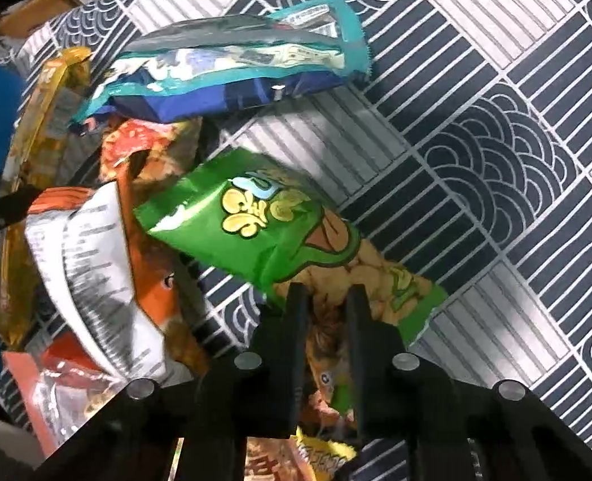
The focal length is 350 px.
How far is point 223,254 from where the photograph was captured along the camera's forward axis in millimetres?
128

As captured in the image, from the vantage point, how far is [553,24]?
0.128 m

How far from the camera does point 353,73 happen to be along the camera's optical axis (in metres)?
0.125

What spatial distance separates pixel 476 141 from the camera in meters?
0.160

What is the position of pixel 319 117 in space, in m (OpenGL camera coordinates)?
(0.012, 0.067, -0.182)

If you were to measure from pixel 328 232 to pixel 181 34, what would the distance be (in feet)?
0.403

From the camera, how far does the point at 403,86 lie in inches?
6.63

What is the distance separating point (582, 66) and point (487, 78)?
0.063 meters

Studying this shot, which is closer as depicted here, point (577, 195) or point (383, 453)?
point (577, 195)

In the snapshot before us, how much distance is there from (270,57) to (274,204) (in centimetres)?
6.3

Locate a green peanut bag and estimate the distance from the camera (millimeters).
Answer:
(272, 227), 127 millimeters

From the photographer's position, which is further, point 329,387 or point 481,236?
point 481,236

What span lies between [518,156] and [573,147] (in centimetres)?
3.7

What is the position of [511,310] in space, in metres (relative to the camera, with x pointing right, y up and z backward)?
(0.110, -0.039, -0.154)

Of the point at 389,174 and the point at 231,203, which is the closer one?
the point at 231,203

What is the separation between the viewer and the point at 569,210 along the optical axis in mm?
143

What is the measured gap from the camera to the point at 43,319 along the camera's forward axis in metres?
0.224

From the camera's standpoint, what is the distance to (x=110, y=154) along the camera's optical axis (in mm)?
159
